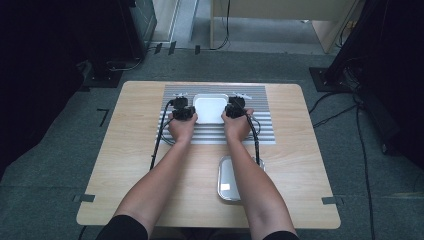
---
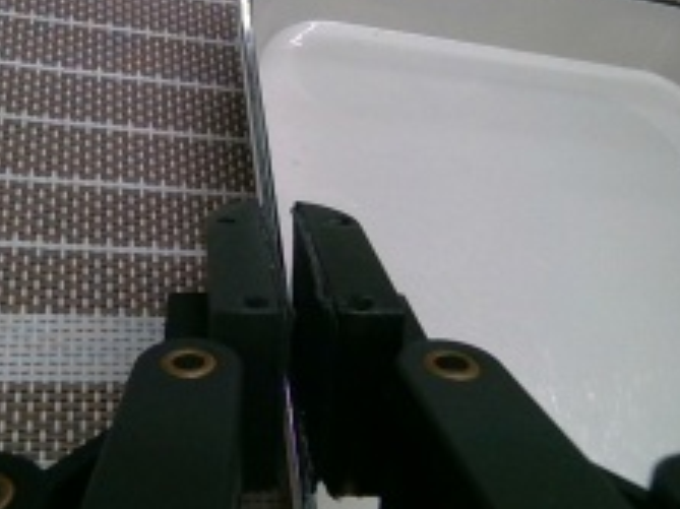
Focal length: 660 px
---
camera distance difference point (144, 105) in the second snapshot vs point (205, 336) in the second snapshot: 1.9 in
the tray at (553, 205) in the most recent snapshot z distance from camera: 6.2 in
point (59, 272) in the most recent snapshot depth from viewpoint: 4.2 in
